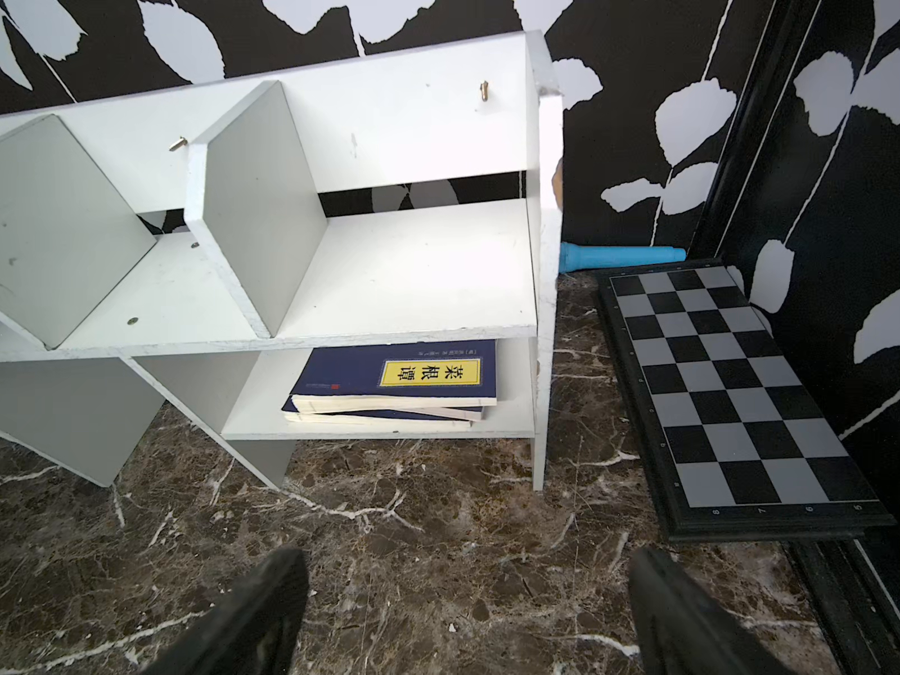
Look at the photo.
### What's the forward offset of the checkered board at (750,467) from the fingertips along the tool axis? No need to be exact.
Approx. 22 centimetres.

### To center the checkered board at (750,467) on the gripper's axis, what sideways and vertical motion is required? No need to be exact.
It's 28 centimetres to the right and 17 centimetres down in the gripper's frame.

